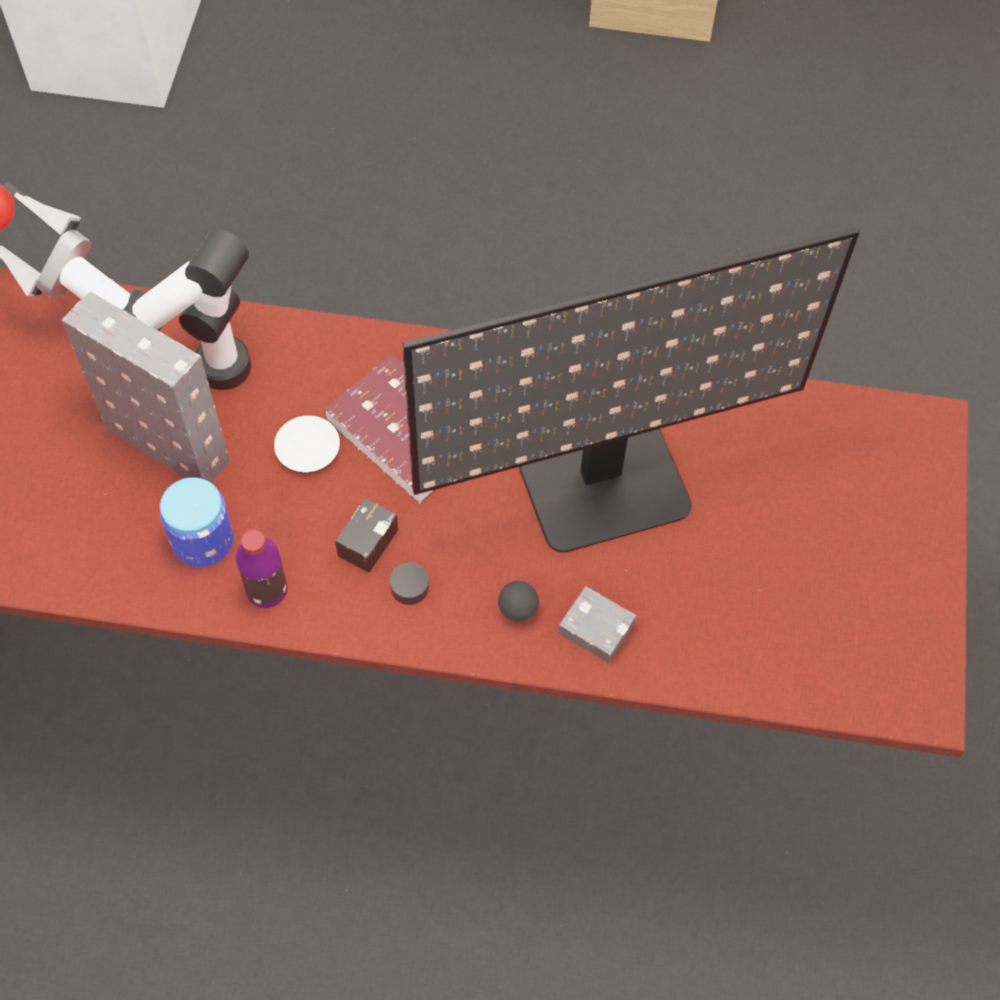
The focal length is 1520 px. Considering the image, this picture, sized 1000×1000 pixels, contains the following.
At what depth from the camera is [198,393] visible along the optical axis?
2024mm

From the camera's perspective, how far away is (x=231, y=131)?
3.513 meters

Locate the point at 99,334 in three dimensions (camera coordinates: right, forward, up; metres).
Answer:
(-0.524, 1.989, 0.217)

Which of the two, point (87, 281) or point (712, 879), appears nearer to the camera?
point (87, 281)

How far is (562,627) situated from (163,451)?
0.624 m

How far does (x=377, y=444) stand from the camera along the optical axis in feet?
7.221

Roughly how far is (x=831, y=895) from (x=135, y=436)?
145.6 cm

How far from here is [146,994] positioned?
102.12 inches

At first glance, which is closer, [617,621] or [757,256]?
[757,256]

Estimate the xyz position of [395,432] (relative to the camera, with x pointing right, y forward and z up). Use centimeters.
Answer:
(-15.2, 221.1, 9.8)

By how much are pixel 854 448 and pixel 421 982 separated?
3.862 feet

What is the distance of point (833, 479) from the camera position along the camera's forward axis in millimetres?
2222

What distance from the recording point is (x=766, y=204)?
3.437m

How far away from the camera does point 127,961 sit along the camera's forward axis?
8.594ft

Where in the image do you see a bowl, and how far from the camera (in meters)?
(306, 443), 2.231 meters

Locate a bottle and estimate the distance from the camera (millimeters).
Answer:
(261, 570), 2013 millimeters

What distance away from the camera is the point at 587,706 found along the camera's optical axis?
9.369 feet

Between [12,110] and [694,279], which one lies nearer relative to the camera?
[694,279]

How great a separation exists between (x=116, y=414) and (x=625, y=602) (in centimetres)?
77.0
